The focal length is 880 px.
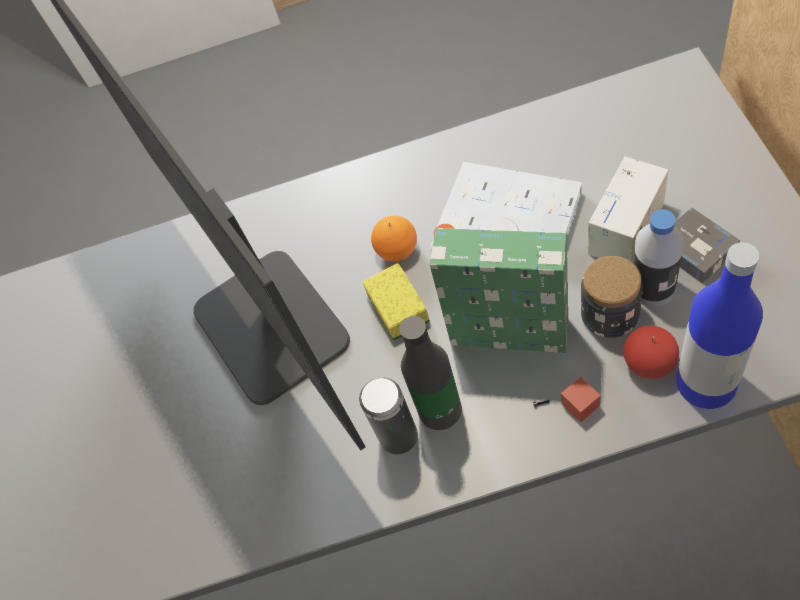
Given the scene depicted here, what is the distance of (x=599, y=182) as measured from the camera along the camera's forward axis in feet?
4.37

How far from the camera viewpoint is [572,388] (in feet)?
3.72

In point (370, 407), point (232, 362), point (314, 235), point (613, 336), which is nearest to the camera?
point (370, 407)

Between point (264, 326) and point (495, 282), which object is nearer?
point (495, 282)

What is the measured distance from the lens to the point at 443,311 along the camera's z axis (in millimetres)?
1152

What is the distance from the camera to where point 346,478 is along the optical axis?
1.16 m

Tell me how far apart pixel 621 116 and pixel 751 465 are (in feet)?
2.67

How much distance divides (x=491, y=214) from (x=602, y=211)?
0.559ft

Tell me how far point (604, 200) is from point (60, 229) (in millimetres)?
1712

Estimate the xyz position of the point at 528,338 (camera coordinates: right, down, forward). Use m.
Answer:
(0.172, 0.052, 1.178)

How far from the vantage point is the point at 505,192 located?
4.321 feet

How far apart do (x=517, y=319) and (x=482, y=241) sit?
0.441ft

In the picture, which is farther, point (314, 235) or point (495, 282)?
point (314, 235)

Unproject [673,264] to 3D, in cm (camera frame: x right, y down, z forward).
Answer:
(35.0, -4.5, 112.5)

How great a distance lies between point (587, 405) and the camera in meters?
1.12

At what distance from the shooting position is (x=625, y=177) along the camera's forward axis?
1.23m

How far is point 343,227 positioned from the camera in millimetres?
1372

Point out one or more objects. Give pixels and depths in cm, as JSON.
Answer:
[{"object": "box", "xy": [502, 288], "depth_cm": 107.7}, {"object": "bottle", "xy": [429, 377], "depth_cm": 104.6}]
